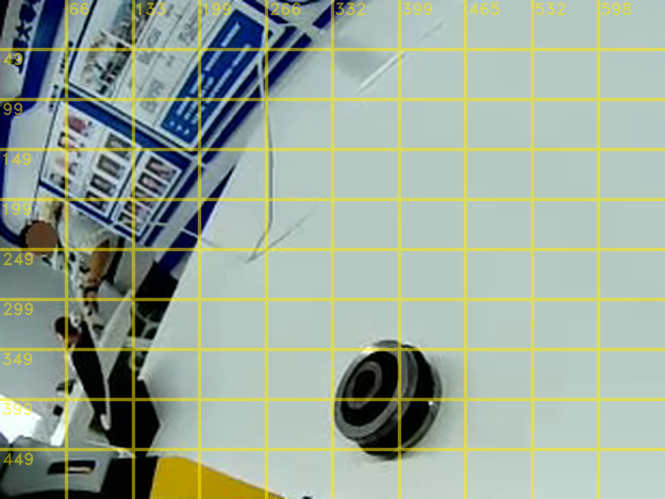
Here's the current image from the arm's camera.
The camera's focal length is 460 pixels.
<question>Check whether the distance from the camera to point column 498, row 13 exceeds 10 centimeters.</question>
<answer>yep</answer>
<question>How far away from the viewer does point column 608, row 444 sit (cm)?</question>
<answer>10</answer>
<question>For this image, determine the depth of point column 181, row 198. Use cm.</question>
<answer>321</answer>
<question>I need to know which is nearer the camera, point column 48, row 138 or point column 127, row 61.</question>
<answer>point column 127, row 61</answer>
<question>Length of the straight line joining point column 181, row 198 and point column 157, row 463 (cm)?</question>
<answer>328</answer>
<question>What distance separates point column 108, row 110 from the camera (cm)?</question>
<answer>266</answer>
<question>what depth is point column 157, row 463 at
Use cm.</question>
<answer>13</answer>
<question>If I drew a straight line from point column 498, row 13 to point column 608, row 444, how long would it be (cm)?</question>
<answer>35</answer>
